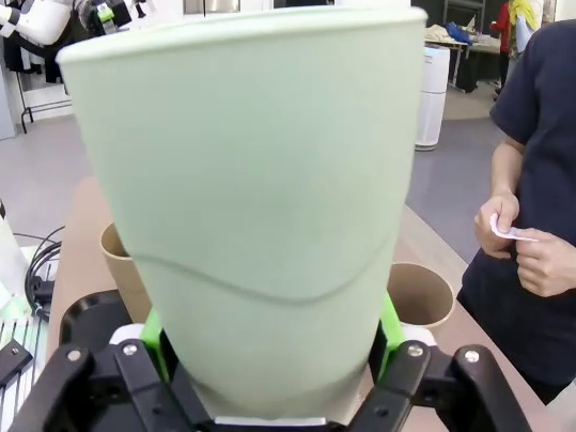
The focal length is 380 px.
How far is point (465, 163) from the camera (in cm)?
285.6
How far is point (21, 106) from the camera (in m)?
3.643
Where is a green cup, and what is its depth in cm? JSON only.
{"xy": [252, 197], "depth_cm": 6.4}
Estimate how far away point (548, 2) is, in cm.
462.3
